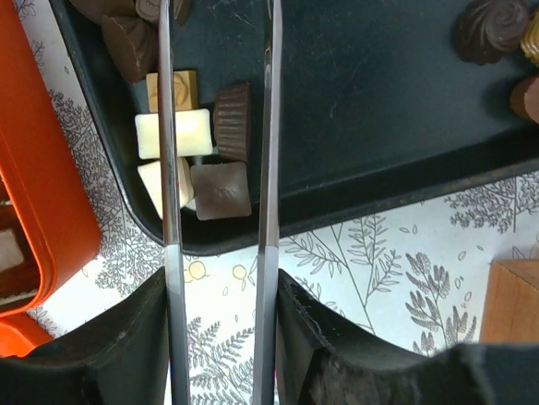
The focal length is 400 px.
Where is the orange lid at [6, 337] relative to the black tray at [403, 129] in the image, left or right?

Left.

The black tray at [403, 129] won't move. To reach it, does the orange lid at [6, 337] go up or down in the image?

Up.

